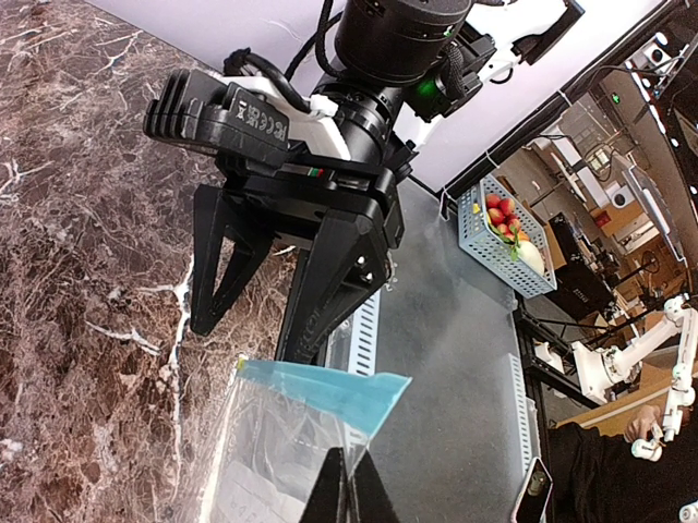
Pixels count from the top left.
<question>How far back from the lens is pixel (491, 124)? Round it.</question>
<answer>around 67 cm</answer>
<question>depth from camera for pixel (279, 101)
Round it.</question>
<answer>around 13 cm</answer>
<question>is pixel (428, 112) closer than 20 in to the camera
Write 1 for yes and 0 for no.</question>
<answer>1</answer>
